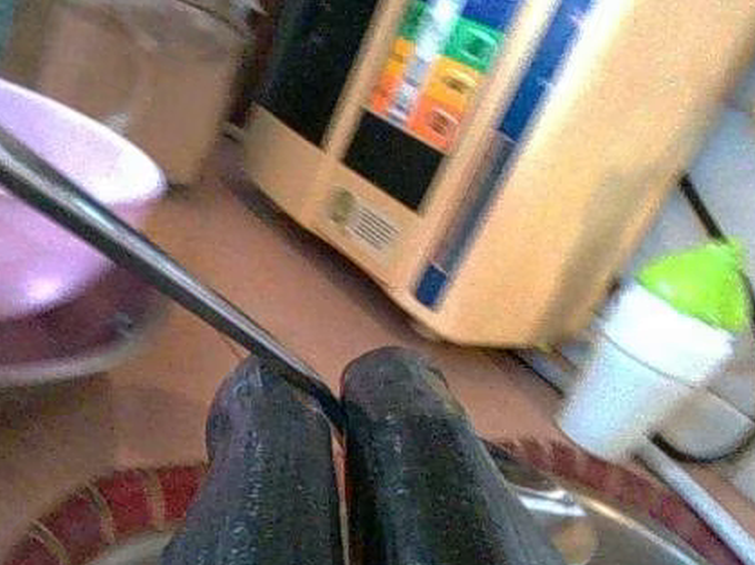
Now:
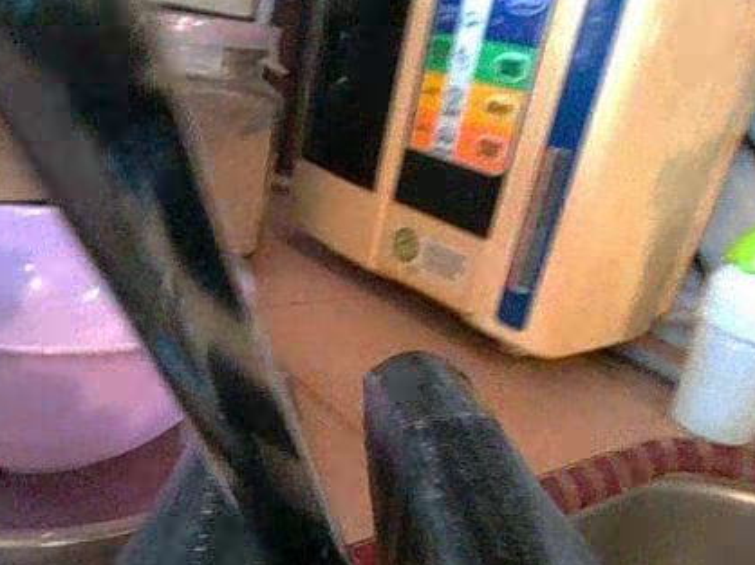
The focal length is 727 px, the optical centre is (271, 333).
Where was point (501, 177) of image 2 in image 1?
[444, 155]
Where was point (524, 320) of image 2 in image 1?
[438, 302]
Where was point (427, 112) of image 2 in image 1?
[388, 78]
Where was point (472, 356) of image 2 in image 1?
[384, 330]
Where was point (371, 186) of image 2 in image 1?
[319, 143]
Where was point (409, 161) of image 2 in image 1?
[361, 123]
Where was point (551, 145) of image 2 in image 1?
[499, 132]
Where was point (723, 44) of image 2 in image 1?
[678, 73]
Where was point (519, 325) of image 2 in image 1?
[432, 306]
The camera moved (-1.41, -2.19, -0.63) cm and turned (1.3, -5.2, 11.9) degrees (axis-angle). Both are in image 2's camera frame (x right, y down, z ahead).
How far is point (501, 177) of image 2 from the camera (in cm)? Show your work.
In image 1: (444, 155)
Lens distortion: small
Corrected for the turn = (444, 155) rotated by (-1.3, 5.2, -11.9) degrees = (474, 129)
Parallax in y = 129 - 177 = -48 px
Pixels from centre = 129 - 333 = -204 px
Depth = (focal length × move down - pixels from centre × move ahead) / parallax = (727 × (-2.19) - (-204) × (-0.63)) / (-48) = (-1592.13 - 128.52) / (-48) = -1720.65 / (-48) = 35.8 cm
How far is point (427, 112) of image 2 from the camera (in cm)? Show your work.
In image 1: (388, 78)
Lens distortion: small
Corrected for the turn = (388, 78) rotated by (-1.3, 5.2, -11.9) degrees = (401, 67)
Parallax in y = 67 - 112 = -45 px
Pixels from centre = 67 - 333 = -266 px
Depth = (focal length × move down - pixels from centre × move ahead) / parallax = (727 × (-2.19) - (-266) × (-0.63)) / (-45) = (-1592.13 - 167.58) / (-45) = -1759.71 / (-45) = 39.1 cm
